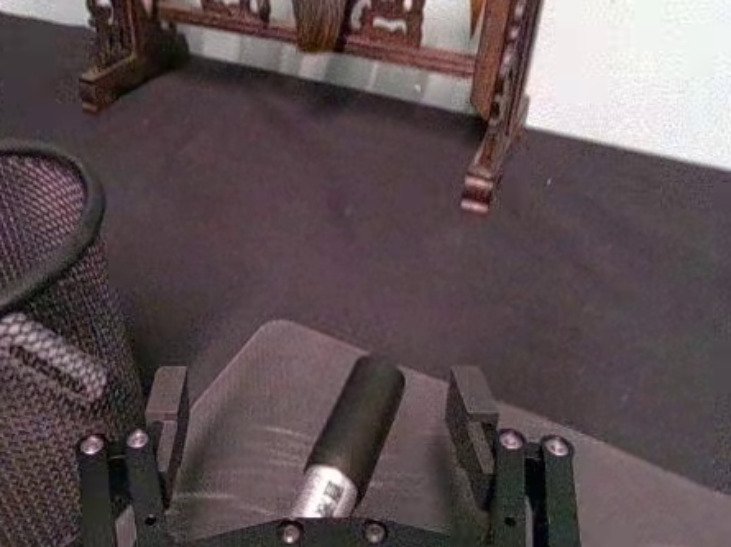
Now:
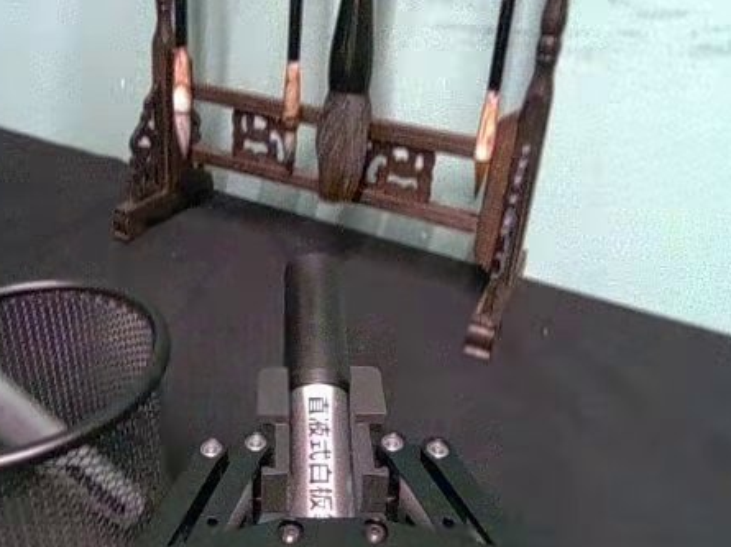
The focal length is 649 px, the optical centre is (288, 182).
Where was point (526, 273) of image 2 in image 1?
[529, 122]
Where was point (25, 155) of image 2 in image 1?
out of view
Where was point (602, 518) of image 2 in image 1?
[608, 370]
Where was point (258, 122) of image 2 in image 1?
out of view
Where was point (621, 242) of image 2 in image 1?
[636, 80]
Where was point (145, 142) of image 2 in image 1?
[104, 0]
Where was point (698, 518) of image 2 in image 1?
[712, 365]
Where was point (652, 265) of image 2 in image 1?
[670, 103]
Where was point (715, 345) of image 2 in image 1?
out of view
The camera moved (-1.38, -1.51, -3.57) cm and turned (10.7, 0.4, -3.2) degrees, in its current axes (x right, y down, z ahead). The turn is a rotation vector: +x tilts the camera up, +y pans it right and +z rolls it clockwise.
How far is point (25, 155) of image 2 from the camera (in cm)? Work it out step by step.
Match in image 1: out of view, so can't triangulate
Depth by eye ≈ 60.1 cm
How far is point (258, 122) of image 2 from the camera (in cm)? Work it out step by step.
Match in image 1: out of view, so can't triangulate
Depth by eye ≈ 43.3 cm
